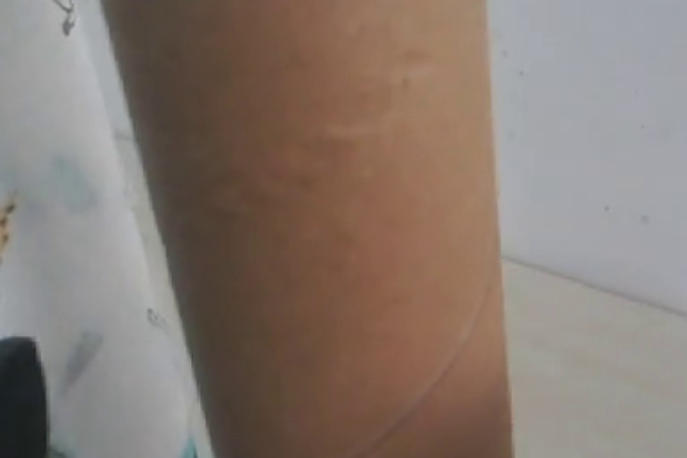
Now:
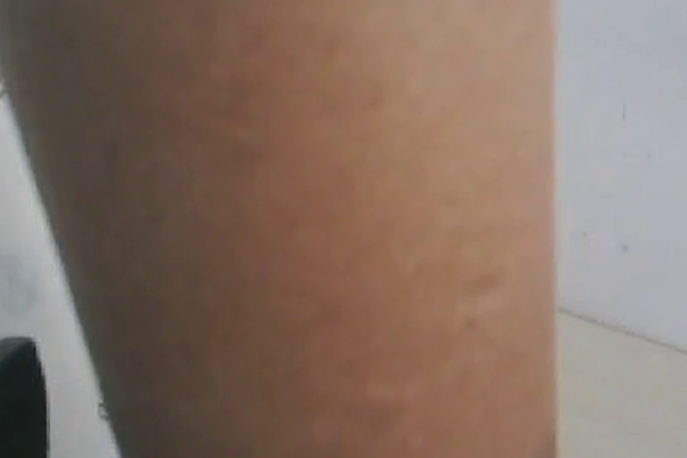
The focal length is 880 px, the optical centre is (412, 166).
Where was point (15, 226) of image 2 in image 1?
[80, 138]
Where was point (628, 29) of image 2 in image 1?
[643, 10]
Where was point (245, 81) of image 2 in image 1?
out of view
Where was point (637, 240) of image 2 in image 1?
[656, 215]
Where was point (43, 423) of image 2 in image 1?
on the gripper
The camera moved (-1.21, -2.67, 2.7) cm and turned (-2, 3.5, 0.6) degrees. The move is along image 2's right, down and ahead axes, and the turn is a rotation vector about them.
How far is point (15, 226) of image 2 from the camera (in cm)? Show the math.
Same point in image 1: (80, 138)
Lens distortion: small
Without the rotation = (80, 138) rotated by (2, -3.5, -0.6) degrees = (16, 110)
Disparity in y = 110 − 226 = -116 px
Pixels from centre = 110 − 166 = -56 px
Depth = (focal length × move down − pixels from centre × move ahead) / disparity = (880 × (-2.67) − (-56) × 2.7) / (-116) = (-2349.6 − (-151.2)) / (-116) = -2198.4 / (-116) = 19.0 cm
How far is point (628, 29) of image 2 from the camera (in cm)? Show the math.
Same point in image 1: (643, 10)
Lens distortion: small
Without the rotation = (643, 10) rotated by (2, -3.5, -0.6) degrees = (586, -22)
Disparity in y = -22 − 29 = -51 px
Pixels from centre = -22 − 166 = -188 px
Depth = (focal length × move down − pixels from centre × move ahead) / disparity = (880 × (-2.67) − (-188) × 2.7) / (-51) = (-2349.6 − (-507.6)) / (-51) = -1842 / (-51) = 36.1 cm
